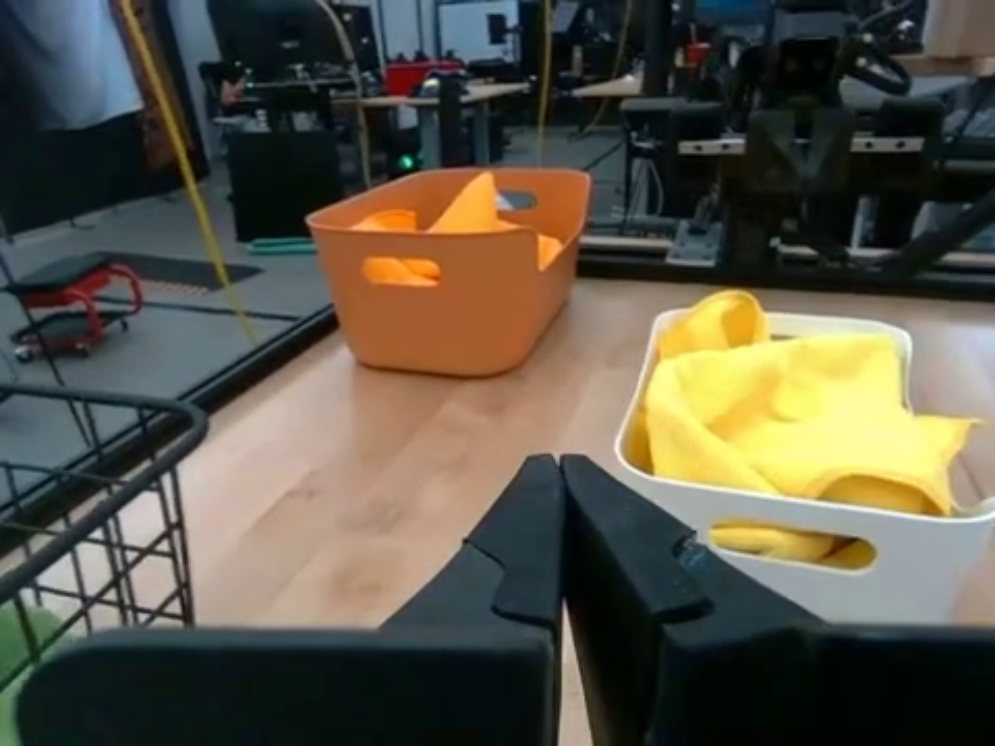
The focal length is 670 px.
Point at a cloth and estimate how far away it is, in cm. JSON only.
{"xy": [59, 34], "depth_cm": 475.2}
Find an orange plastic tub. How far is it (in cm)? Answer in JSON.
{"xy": [459, 324], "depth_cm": 49.8}
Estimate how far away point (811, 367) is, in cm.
34.1
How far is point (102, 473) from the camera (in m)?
0.406
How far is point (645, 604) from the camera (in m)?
0.061
